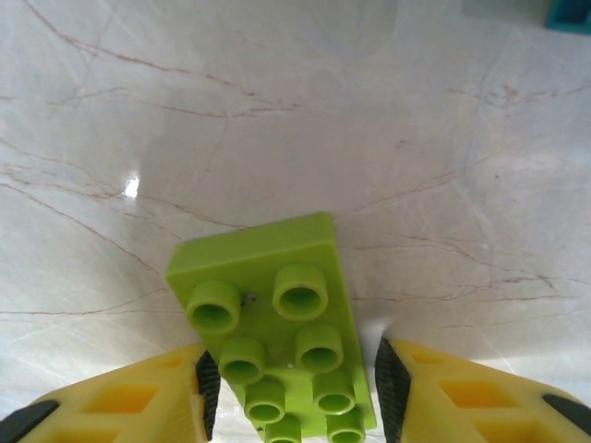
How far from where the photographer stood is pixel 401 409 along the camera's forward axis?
0.070m

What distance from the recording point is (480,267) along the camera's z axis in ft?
0.247

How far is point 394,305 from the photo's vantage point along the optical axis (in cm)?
8.1

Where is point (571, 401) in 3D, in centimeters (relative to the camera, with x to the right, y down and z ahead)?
(4.7, 3.0, 6.0)

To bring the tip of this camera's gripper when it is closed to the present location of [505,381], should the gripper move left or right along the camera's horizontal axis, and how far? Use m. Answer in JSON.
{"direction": "right", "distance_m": 0.038}

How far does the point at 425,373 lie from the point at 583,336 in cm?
4.8

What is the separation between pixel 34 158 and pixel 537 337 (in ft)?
0.375

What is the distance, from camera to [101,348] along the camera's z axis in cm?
9.0

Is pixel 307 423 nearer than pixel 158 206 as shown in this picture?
No

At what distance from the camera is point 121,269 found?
7.5 cm

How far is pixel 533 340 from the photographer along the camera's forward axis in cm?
8.8

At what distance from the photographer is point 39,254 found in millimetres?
73

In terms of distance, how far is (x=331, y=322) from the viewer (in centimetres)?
7.1

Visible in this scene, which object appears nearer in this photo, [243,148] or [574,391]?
[243,148]

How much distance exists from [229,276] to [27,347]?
6.4 cm

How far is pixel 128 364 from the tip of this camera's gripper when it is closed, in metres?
0.043

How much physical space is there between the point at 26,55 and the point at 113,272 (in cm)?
4.2

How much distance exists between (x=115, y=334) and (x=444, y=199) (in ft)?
0.261

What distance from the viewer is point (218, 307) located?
0.222 ft

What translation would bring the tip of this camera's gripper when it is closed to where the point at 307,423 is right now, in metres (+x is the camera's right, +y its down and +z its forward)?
(0.003, 0.016, -0.002)

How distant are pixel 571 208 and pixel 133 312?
0.304 ft

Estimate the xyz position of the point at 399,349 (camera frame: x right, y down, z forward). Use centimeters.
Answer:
(2.4, 2.9, 8.1)

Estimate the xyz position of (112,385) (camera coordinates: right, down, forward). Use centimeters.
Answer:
(-3.4, 3.1, 6.8)
